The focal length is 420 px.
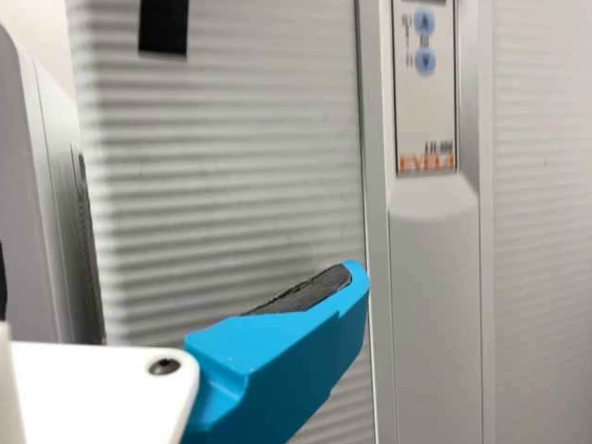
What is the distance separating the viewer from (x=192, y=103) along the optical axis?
0.14 meters

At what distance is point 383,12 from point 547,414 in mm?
214

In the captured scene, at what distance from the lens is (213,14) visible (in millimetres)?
144

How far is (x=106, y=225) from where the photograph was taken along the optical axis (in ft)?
0.46

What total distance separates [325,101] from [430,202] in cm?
6.4

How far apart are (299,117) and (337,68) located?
2.5cm

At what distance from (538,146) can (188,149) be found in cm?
16.1

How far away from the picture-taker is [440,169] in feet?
0.60

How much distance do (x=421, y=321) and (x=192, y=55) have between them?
14.2cm

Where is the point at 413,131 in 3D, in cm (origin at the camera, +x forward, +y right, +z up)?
(17.9, 5.0, 3.8)

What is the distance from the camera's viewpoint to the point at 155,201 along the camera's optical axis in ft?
0.47

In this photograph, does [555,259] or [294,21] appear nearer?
[294,21]

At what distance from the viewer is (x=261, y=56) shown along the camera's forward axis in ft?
0.50

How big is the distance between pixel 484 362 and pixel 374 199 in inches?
3.87

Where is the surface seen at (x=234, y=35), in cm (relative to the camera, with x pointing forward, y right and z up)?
(14.8, -2.1, 6.5)

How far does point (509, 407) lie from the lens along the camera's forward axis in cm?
21.1

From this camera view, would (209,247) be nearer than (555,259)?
Yes

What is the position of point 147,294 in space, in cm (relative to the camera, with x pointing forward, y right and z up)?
(14.7, -5.2, -2.5)

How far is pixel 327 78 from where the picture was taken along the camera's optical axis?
0.531ft

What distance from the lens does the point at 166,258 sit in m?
0.15
